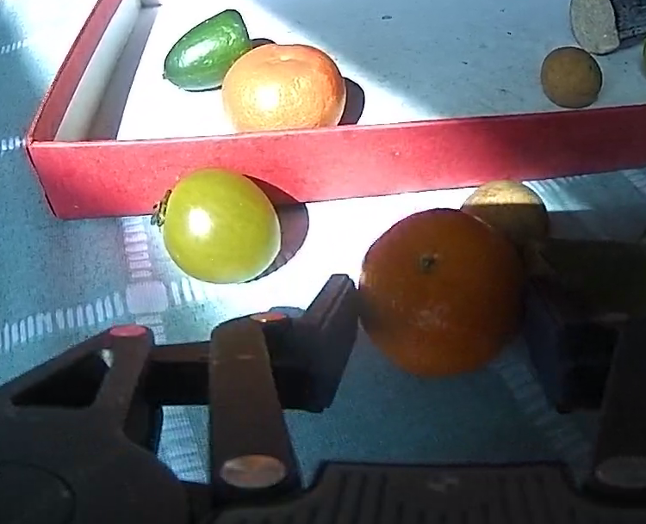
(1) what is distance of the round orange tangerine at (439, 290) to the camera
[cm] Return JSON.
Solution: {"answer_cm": 13.3}
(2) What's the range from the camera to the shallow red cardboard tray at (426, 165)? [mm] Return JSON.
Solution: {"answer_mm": 209}
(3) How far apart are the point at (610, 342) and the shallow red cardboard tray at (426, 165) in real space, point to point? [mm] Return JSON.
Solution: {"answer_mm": 121}
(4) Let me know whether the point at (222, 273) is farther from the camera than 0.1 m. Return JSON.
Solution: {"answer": true}
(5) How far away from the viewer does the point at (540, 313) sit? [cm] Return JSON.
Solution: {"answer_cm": 11.7}
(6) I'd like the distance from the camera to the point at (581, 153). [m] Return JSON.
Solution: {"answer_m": 0.211}
